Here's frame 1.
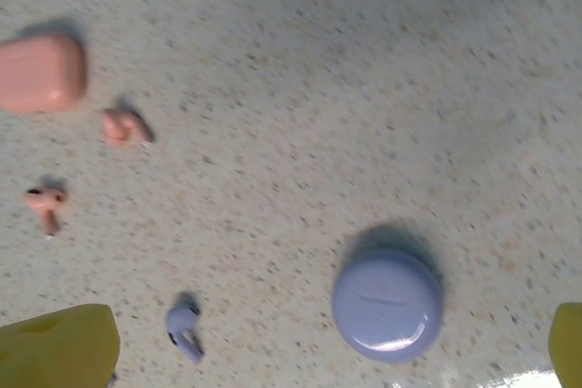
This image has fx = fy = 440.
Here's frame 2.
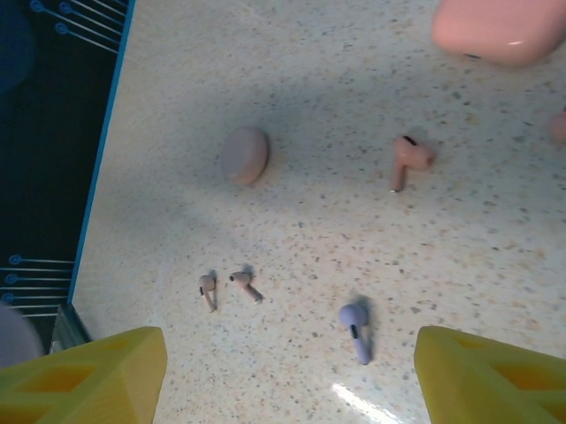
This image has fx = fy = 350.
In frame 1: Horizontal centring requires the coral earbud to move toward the right.
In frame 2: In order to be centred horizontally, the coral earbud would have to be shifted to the left.
